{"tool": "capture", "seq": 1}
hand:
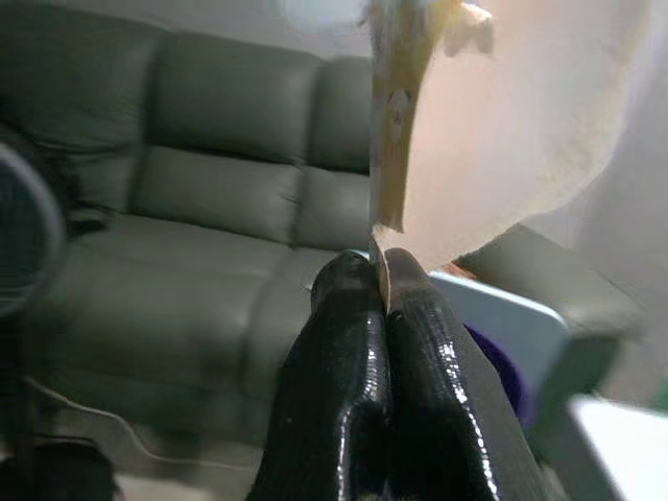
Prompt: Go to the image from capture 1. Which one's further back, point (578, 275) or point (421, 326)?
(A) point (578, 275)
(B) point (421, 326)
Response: A

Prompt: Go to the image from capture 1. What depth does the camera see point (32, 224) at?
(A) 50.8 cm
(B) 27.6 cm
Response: A

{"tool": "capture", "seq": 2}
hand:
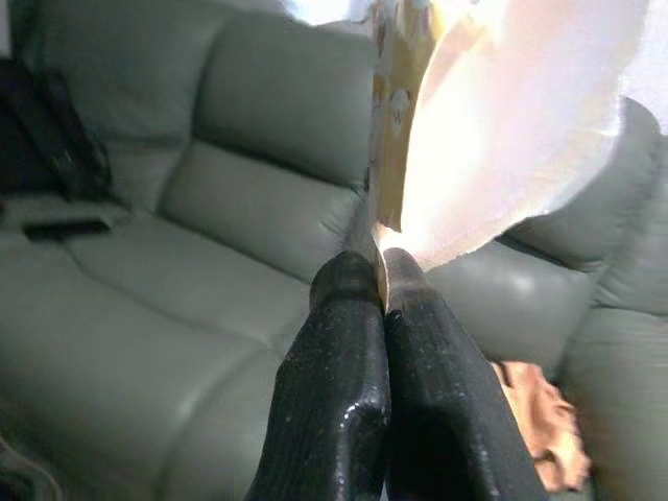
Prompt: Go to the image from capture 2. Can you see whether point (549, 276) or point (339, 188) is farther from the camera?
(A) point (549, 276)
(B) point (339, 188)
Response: B

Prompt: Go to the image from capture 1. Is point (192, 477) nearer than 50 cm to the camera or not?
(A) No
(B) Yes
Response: A

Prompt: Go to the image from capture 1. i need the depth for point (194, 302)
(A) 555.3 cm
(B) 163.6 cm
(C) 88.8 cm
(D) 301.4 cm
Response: C

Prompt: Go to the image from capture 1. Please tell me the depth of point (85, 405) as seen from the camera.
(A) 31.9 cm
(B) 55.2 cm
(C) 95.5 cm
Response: C

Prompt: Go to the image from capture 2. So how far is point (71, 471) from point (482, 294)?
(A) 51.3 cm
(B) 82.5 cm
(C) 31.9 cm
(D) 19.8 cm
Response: B

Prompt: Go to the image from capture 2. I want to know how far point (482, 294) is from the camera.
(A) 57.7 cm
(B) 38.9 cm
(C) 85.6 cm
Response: C

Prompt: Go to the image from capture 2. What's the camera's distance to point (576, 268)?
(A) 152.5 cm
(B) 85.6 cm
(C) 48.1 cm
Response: B

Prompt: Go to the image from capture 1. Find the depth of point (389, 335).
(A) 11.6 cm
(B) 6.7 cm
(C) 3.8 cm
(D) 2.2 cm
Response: B

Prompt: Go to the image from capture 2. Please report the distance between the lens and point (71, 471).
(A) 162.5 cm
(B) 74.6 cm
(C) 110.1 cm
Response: B

